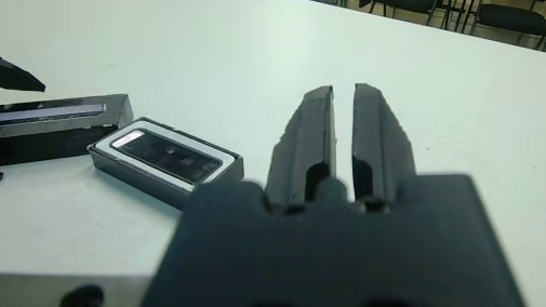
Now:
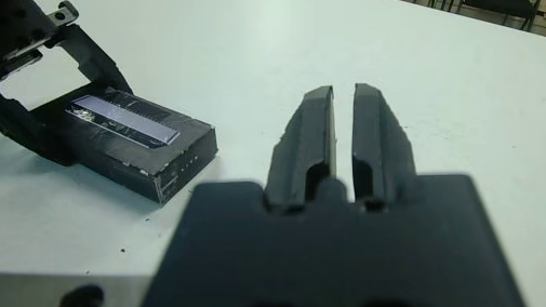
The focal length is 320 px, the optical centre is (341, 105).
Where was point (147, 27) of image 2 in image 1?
[173, 54]
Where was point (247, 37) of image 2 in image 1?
[265, 61]
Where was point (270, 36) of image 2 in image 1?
[287, 60]
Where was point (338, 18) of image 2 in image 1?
[352, 42]
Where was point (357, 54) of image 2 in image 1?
[369, 76]
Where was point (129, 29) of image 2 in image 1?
[156, 56]
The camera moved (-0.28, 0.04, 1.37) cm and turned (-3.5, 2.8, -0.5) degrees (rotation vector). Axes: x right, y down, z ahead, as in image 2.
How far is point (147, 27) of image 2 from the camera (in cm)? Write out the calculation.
Match in image 1: (173, 54)
Lens distortion: small
With the camera's turn undone = (173, 54) rotated by (3.5, -2.8, 0.5) degrees = (151, 30)
Disparity in x = 151 - 147 = 4 px, too small to triangulate
Estimated depth ≈ 40.5 cm
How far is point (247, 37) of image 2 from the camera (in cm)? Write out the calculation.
Match in image 1: (265, 61)
Lens distortion: small
With the camera's turn undone = (265, 61) rotated by (3.5, -2.8, 0.5) degrees = (248, 39)
Disparity in y = 39 - 37 = 2 px, too small to triangulate
Estimated depth ≈ 41.6 cm
